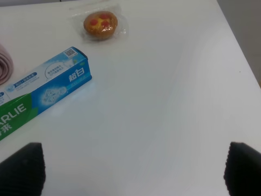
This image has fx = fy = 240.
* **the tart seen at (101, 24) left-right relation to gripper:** Left
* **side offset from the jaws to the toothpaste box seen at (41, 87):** Left 146 millimetres
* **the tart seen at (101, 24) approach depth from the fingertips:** 440 millimetres
